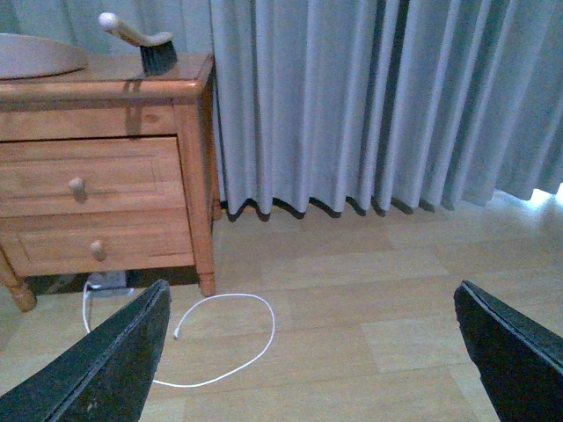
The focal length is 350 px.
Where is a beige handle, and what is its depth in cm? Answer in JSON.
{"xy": [76, 186], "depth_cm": 65.1}
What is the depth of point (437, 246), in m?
1.07
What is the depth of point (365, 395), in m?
0.66
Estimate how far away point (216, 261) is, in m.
1.02
